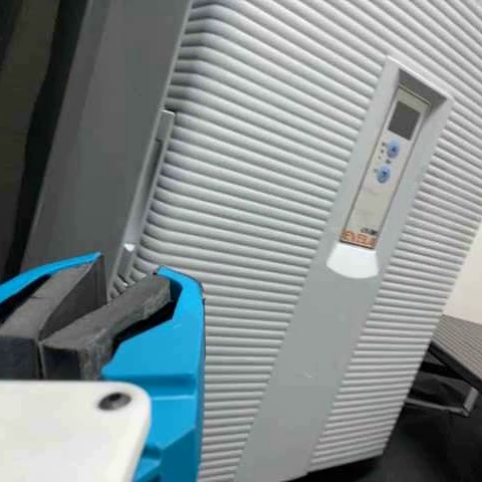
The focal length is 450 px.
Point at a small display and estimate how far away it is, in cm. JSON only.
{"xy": [405, 119], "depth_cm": 32.3}
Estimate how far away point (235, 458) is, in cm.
34.2
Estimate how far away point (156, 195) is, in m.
0.257
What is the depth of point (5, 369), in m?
0.098
